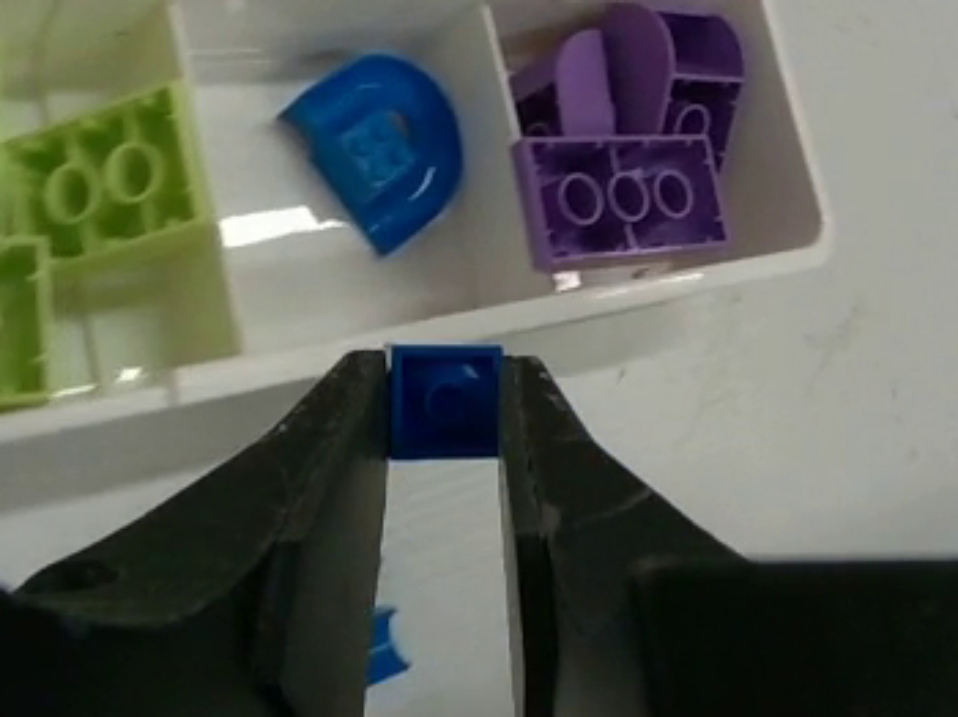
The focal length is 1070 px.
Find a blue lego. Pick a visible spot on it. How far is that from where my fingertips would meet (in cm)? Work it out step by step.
Where the fingertips would meet: at (459, 378), depth ≈ 14.9 cm
Blue lego: at (376, 121), depth ≈ 28.1 cm
Ahead = object depth - fingertip depth = 28.1 - 14.9 = 13.2 cm
Right of the fingertips ≈ -2.7 cm
Down from the fingertips ≈ -5.3 cm
Total distance = √(ahead² + right² + down²) = √(13.2² + (-2.7)² + (-5.3)²) = 14.5 cm
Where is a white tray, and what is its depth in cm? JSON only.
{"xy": [102, 12], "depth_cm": 23.8}
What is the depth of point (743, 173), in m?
0.331
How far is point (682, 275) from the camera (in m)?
0.276
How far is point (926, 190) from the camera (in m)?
0.451
